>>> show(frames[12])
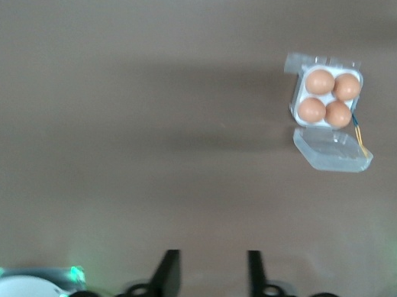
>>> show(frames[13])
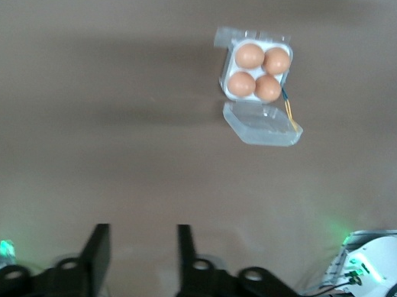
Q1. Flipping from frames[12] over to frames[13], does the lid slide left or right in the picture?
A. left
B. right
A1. A

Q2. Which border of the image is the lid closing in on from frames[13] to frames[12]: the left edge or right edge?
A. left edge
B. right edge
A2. B

